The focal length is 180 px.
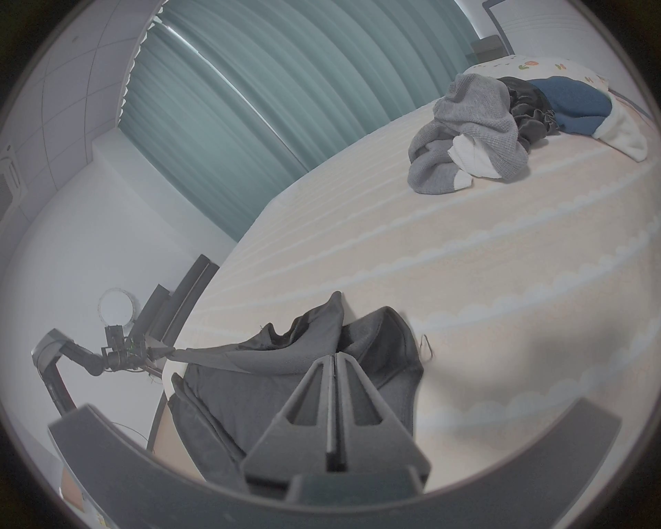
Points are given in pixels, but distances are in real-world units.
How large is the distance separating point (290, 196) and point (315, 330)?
0.881 meters

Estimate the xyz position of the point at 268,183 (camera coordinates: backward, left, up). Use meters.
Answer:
(-1.645, 0.620, 0.818)

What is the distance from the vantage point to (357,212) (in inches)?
13.48

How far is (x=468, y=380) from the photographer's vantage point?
9.4cm

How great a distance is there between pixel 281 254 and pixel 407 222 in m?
0.319

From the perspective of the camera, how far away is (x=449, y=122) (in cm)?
20.7

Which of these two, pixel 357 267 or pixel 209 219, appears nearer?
pixel 357 267

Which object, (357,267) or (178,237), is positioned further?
(178,237)

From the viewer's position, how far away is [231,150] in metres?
1.413

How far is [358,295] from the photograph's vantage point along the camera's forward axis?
0.695 ft

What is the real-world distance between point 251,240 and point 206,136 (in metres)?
1.480

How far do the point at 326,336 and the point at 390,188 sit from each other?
0.962 feet

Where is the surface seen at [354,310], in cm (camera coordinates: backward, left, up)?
(-20.1, -2.8, -5.2)

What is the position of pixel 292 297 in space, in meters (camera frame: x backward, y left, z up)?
(-0.298, 0.064, -0.055)

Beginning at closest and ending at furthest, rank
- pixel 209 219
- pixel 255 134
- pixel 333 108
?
pixel 333 108
pixel 255 134
pixel 209 219

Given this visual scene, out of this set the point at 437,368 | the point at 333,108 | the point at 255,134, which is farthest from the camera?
the point at 255,134

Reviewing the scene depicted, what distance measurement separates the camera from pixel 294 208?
68.9 centimetres

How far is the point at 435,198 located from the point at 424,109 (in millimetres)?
772

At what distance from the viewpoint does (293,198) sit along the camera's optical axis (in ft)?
2.759

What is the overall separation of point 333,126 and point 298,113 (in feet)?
0.964

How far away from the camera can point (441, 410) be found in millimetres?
92

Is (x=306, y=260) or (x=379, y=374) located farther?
(x=306, y=260)

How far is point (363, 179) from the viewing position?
44.2cm
